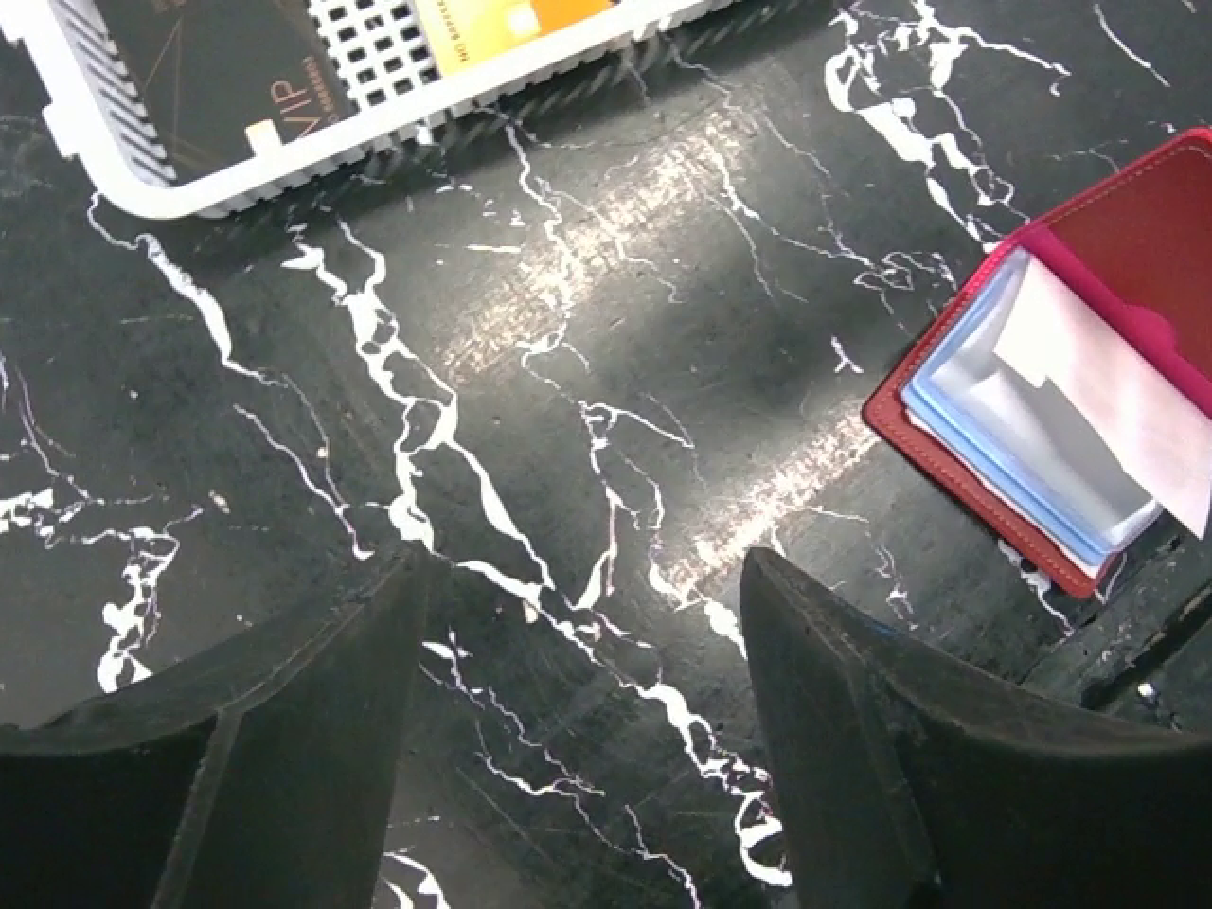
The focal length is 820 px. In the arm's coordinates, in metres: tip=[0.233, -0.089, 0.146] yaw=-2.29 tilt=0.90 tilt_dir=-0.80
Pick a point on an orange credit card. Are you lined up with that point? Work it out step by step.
Orange credit card: pixel (474, 42)
Spot straight below the gripper: (544, 522)
Error right in the picture: about -0.023 m
Error up in the picture: about 0.150 m
Picture right, in the arm's axes = (cos(yaw), sin(yaw)) = (cos(-2.29), sin(-2.29)) = (-0.659, -0.752)
Picture up, in the arm's axes = (-sin(yaw), cos(yaw)) = (0.752, -0.659)
Move = error right * picture right + error up * picture up = -0.023 * (-0.659, -0.752) + 0.150 * (0.752, -0.659) = (0.128, -0.082) m
Target = tip + move = (0.233, -0.089) + (0.128, -0.082) = (0.361, -0.171) m
Distance to move = sqrt(0.128^2 + (-0.082)^2) = 0.152 m
Lined up (within 0.02 m)? 0.152 >= 0.02, so no
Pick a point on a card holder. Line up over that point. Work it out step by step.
Card holder: pixel (1156, 241)
Spot straight below the gripper: (544, 522)
Error right in the picture: about 0.187 m
Error up in the picture: about 0.088 m
Picture right, in the arm's axes = (cos(yaw), sin(yaw)) = (cos(-2.29), sin(-2.29)) = (-0.659, -0.752)
Picture up, in the arm's axes = (-sin(yaw), cos(yaw)) = (0.752, -0.659)
Move = error right * picture right + error up * picture up = 0.187 * (-0.659, -0.752) + 0.088 * (0.752, -0.659) = (-0.057, -0.199) m
Target = tip + move = (0.233, -0.089) + (-0.057, -0.199) = (0.176, -0.288) m
Distance to move = sqrt((-0.057)^2 + (-0.199)^2) = 0.207 m
Lined up already (within 0.02 m)? 0.207 >= 0.02, so no
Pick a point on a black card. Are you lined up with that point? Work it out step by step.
Black card: pixel (230, 65)
Spot straight below the gripper: (544, 522)
Error right in the picture: about -0.098 m
Error up in the picture: about 0.141 m
Picture right, in the arm's axes = (cos(yaw), sin(yaw)) = (cos(-2.29), sin(-2.29)) = (-0.659, -0.752)
Picture up, in the arm's axes = (-sin(yaw), cos(yaw)) = (0.752, -0.659)
Move = error right * picture right + error up * picture up = -0.098 * (-0.659, -0.752) + 0.141 * (0.752, -0.659) = (0.171, -0.019) m
Target = tip + move = (0.233, -0.089) + (0.171, -0.019) = (0.404, -0.108) m
Distance to move = sqrt(0.171^2 + (-0.019)^2) = 0.172 m
Lined up (within 0.02 m)? 0.172 >= 0.02, so no
